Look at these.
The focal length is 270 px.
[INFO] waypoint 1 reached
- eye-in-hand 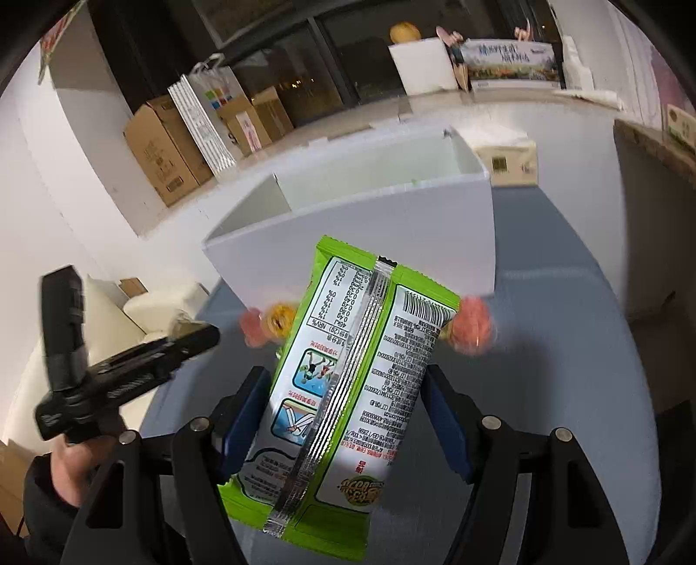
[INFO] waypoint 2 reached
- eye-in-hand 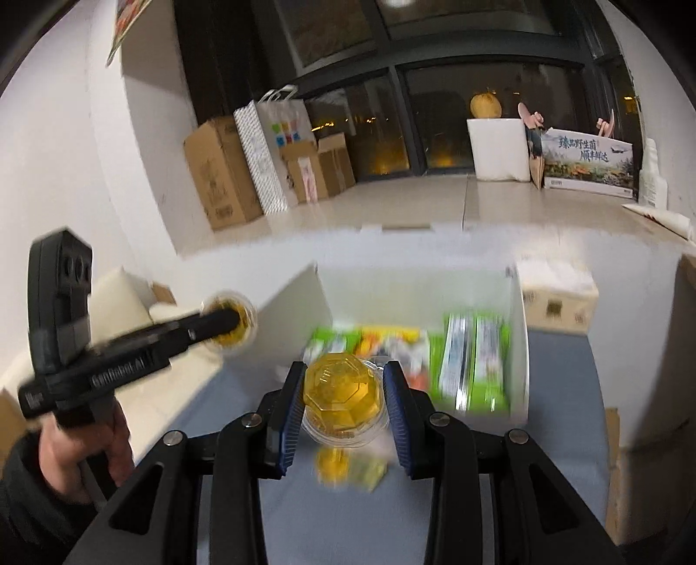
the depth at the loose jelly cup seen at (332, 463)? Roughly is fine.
22 cm
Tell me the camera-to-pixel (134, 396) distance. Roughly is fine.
78 cm
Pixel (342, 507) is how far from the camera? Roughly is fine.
20 cm
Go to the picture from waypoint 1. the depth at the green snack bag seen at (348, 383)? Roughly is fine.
9 cm
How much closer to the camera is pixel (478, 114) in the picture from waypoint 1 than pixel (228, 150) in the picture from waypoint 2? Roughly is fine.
38 cm
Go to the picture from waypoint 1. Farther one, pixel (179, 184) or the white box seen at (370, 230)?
pixel (179, 184)
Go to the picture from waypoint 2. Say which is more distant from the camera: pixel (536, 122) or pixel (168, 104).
pixel (168, 104)
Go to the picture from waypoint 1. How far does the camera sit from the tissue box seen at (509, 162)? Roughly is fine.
31 cm
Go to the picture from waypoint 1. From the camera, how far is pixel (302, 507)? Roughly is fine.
8 cm
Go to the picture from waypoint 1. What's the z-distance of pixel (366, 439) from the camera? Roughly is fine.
9 cm
